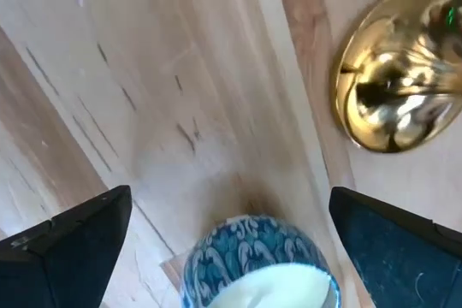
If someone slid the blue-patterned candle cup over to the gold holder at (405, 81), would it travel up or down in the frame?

Up

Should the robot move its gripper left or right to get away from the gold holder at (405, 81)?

Left

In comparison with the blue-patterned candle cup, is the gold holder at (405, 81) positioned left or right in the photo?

Right

